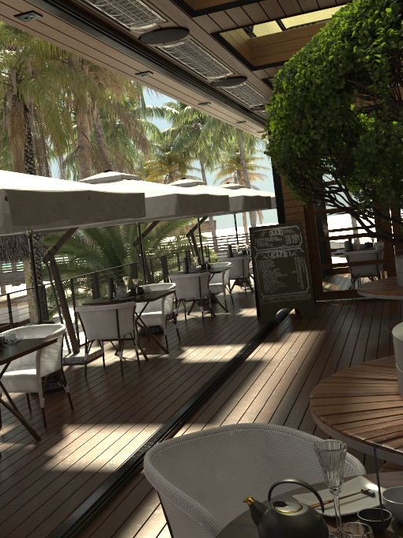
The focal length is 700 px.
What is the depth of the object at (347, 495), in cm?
188.5
